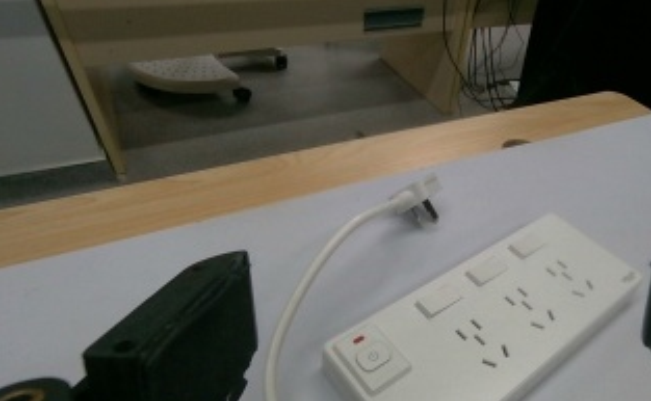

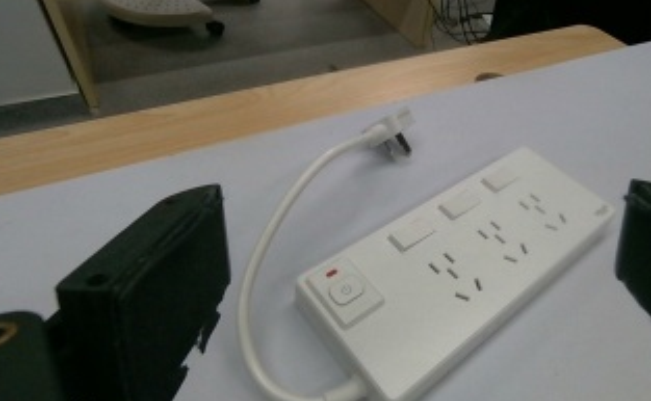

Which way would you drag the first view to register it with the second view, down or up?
Up

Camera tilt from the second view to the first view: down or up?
Up

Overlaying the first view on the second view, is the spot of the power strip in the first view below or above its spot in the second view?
Below

